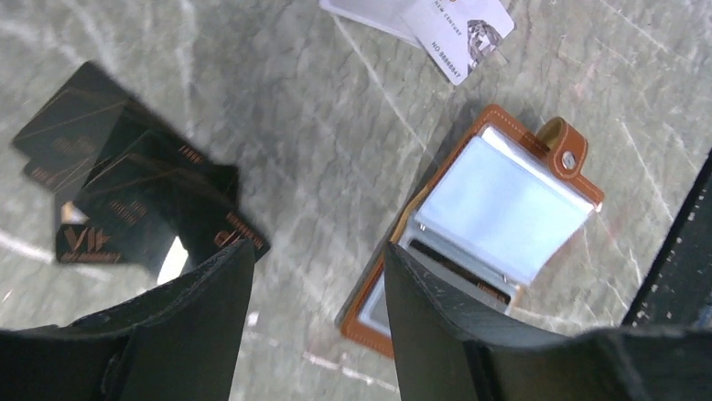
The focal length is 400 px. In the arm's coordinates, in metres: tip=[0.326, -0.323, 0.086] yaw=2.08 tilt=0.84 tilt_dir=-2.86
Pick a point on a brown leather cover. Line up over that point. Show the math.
Brown leather cover: at (556, 146)
Where the gripper would land: (290, 225)
Offset right in the picture: about 0.139 m
Offset up in the picture: about 0.045 m
Picture right, in the arm's axes = (cos(yaw), sin(yaw)) = (cos(2.08), sin(2.08)) = (-0.487, 0.873)
Picture up, in the arm's axes = (-sin(yaw), cos(yaw)) = (-0.873, -0.487)
Move = offset right * picture right + offset up * picture up = 0.139 * (-0.487, 0.873) + 0.045 * (-0.873, -0.487) = (-0.107, 0.099) m
New position = tip + move = (0.326, -0.323) + (-0.107, 0.099) = (0.219, -0.224) m
Distance to move = sqrt((-0.107)^2 + 0.099^2) = 0.146 m
Lined up to begin with (within 0.02 m)? 0.146 >= 0.02, so no
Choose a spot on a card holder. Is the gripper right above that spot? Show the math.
Card holder: at (508, 199)
Where the gripper would land: (290, 225)
Offset right in the picture: about 0.122 m
Offset up in the picture: about 0.015 m
Picture right, in the arm's axes = (cos(yaw), sin(yaw)) = (cos(2.08), sin(2.08)) = (-0.487, 0.873)
Picture up, in the arm's axes = (-sin(yaw), cos(yaw)) = (-0.873, -0.487)
Move = offset right * picture right + offset up * picture up = 0.122 * (-0.487, 0.873) + 0.015 * (-0.873, -0.487) = (-0.073, 0.099) m
New position = tip + move = (0.326, -0.323) + (-0.073, 0.099) = (0.253, -0.224) m
Distance to move = sqrt((-0.073)^2 + 0.099^2) = 0.123 m
Lined up (within 0.02 m)? 0.123 >= 0.02, so no
